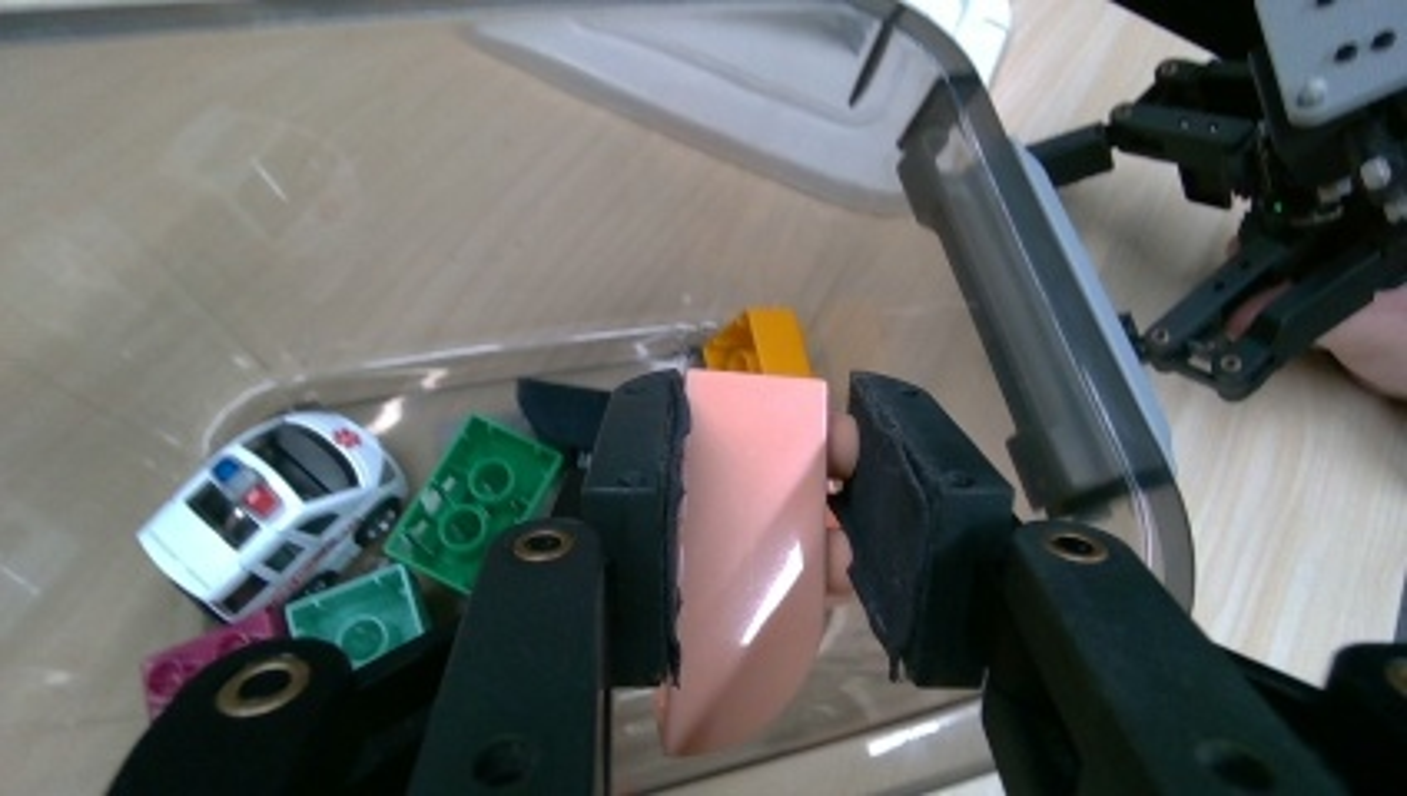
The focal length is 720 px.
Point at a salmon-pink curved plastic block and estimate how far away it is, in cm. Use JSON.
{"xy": [754, 446], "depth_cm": 10.5}
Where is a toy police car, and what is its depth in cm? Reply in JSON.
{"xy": [296, 495], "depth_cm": 19.3}
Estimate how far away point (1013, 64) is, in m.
0.350
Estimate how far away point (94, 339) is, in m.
0.208
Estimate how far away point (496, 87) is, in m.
0.308
